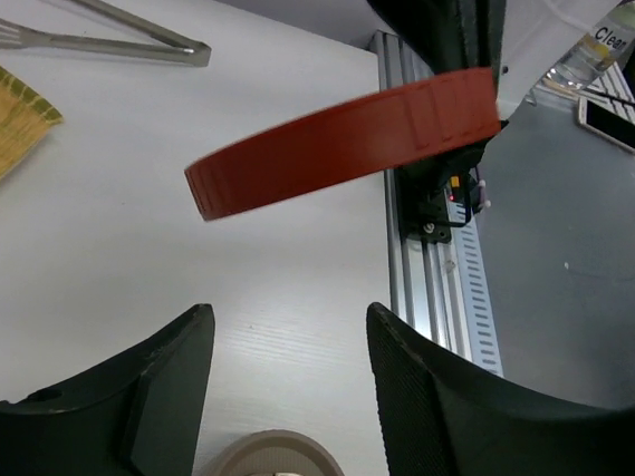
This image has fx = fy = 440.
Could you tell me the width of the red lid in millimeters? Roughly is fine.

18 millimetres

Along the viewing direction, how far away is the red lid in millimeters? Roughly is fine.

113 millimetres

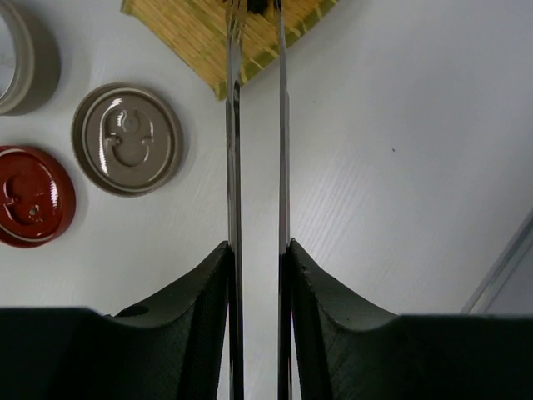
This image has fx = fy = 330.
Could you tell me the width of the silver tin @ (x=127, y=131) in millimeters? Roughly is fine.

119 millimetres

Along the viewing direction, how far away is the yellow woven tray in millimeters? Roughly is fine.

300 millimetres

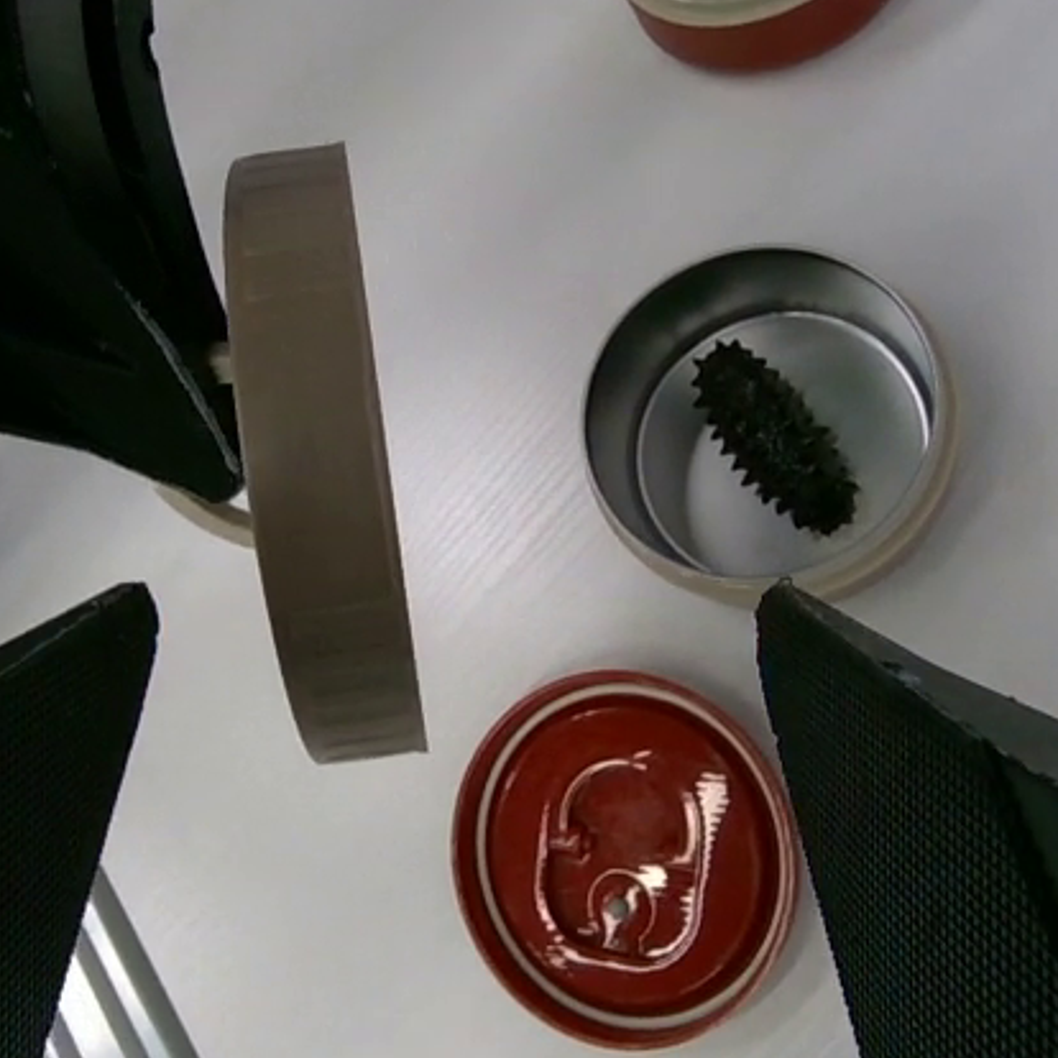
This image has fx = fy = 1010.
Along the viewing direction, how far away is the red lid in millimeters? Roughly is fine.

334 millimetres

